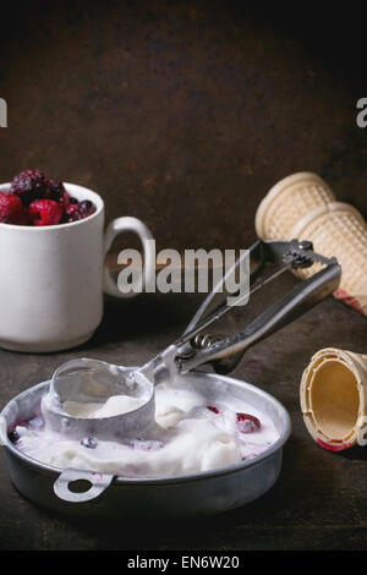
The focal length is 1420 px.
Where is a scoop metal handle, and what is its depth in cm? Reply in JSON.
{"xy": [269, 316], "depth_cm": 86.9}
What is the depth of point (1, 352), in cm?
95.1
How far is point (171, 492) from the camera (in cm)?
75.1
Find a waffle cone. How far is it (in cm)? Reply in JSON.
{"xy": [290, 204], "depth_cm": 107.0}
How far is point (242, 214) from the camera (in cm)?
114.3
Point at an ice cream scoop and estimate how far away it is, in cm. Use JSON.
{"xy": [187, 345], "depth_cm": 86.8}
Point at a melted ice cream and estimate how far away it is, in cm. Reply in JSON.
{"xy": [164, 441], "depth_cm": 80.5}
